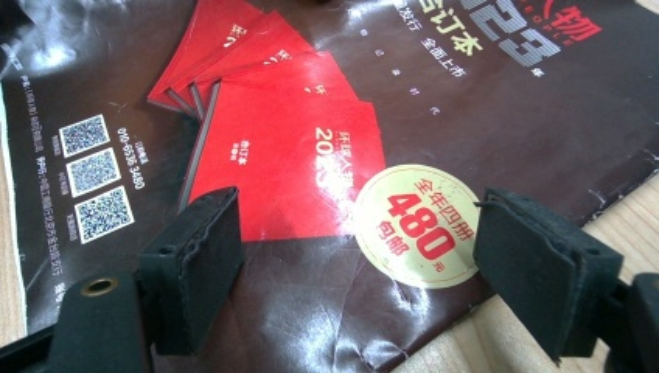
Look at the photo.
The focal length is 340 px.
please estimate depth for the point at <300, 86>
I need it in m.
0.15 metres
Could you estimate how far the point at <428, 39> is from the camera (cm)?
15 centimetres
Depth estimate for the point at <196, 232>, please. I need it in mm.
69 millimetres
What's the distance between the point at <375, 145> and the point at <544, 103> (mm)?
71 millimetres
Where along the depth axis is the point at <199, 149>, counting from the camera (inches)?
5 inches
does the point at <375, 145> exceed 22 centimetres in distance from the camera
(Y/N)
N
